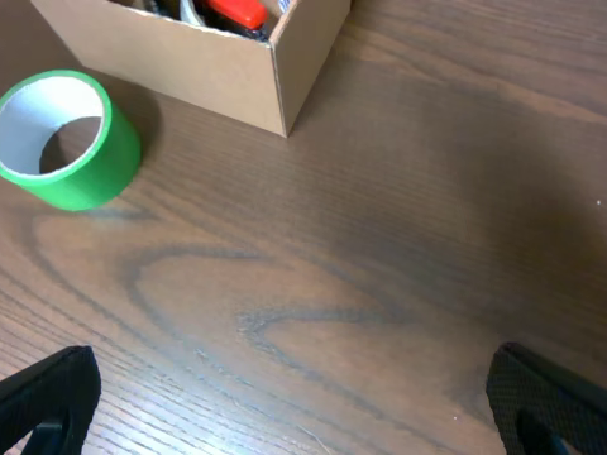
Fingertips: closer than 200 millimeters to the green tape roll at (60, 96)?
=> no
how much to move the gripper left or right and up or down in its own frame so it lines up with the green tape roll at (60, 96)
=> 174 millimeters to the left, 33 millimeters up
